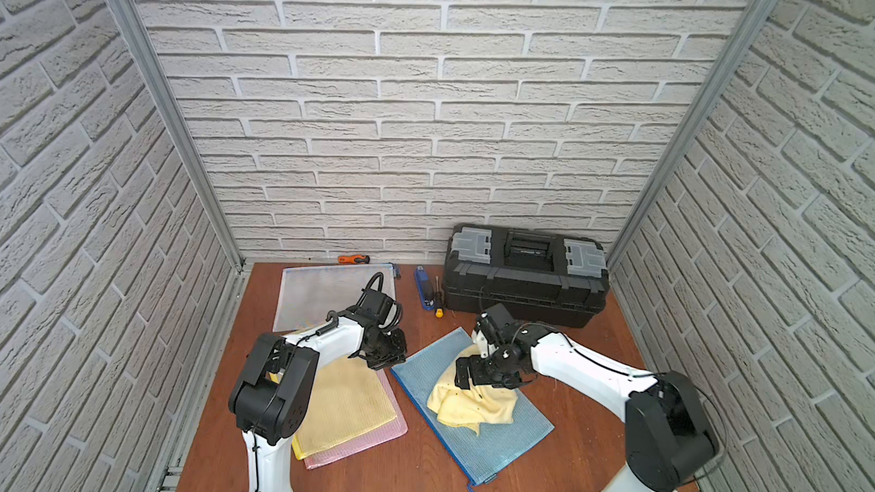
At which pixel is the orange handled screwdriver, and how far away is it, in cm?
(355, 258), 123.1 cm
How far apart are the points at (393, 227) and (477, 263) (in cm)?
31.4
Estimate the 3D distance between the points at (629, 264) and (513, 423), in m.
0.646
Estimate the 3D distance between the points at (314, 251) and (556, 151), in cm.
75.3
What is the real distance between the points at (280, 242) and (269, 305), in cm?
22.6
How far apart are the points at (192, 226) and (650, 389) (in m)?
1.055
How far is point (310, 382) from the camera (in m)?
0.547
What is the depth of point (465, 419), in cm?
88.9
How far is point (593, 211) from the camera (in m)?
1.130
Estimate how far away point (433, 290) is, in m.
1.094
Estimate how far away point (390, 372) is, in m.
0.976
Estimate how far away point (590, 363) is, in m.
0.558
